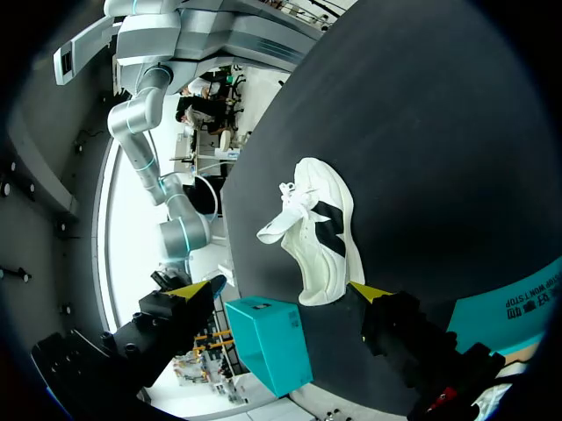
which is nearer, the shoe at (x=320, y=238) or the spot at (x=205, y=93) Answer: The shoe at (x=320, y=238)
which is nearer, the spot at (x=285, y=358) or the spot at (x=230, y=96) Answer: The spot at (x=285, y=358)
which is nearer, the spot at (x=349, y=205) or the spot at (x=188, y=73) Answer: The spot at (x=349, y=205)
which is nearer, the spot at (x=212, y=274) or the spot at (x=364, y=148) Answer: The spot at (x=364, y=148)
